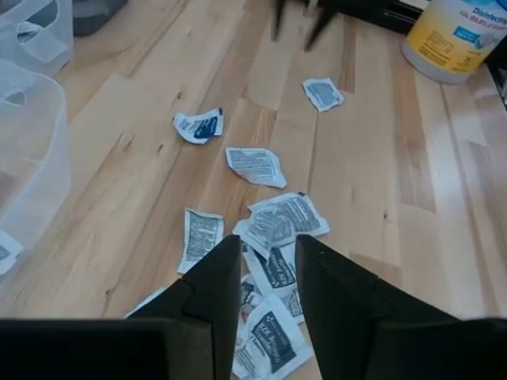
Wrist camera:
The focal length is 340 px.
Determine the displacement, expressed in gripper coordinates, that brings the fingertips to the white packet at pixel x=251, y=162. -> right by 0.1 cm, down by 2.4 cm and forward by 20.6 cm
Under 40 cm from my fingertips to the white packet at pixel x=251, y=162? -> yep
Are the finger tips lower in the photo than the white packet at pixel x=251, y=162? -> yep
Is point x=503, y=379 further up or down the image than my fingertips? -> down
